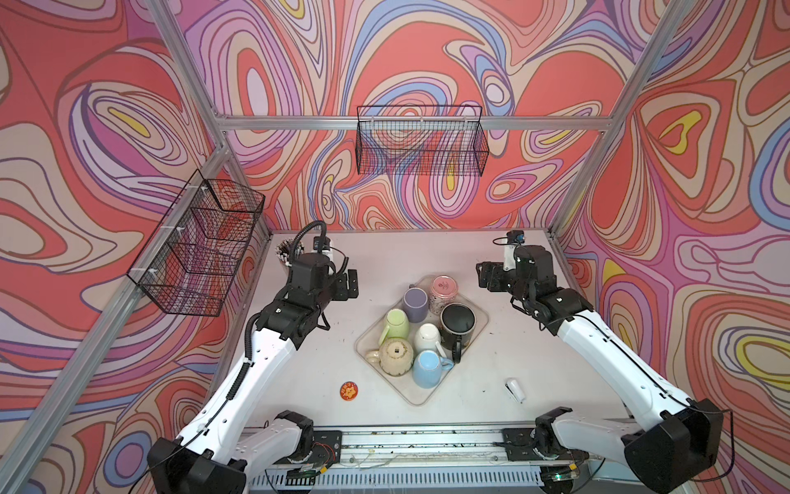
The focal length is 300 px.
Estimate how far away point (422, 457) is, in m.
0.744
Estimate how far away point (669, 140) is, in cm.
74.3
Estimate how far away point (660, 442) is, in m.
0.394
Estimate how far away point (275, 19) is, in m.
0.740
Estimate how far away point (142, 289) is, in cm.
61.8
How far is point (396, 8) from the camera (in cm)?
73.1
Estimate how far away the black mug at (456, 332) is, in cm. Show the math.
Real size ≈ 9.2 cm
Endpoints: (440, 328), (473, 335)
Size in the image = √((473 - 440)² + (335 - 328)²) = 34 px
Depth = focal length · real size / size in the image = 300 · 9.2 / 34 = 81.2 cm
